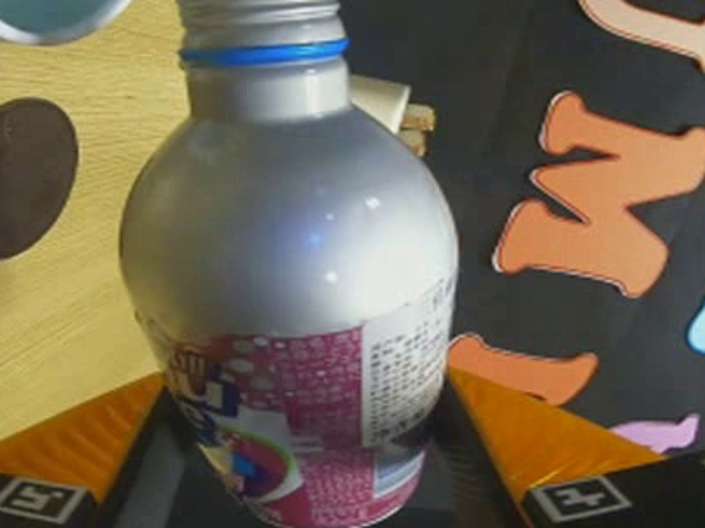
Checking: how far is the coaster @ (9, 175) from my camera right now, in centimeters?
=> roughly 26.3 centimeters
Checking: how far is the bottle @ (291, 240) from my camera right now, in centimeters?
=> roughly 9.2 centimeters
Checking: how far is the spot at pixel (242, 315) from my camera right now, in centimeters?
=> roughly 9.6 centimeters
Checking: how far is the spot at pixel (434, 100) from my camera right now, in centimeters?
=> roughly 84.9 centimeters
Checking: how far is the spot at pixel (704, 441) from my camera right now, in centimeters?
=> roughly 89.7 centimeters
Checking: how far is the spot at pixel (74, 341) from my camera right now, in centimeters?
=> roughly 40.9 centimeters
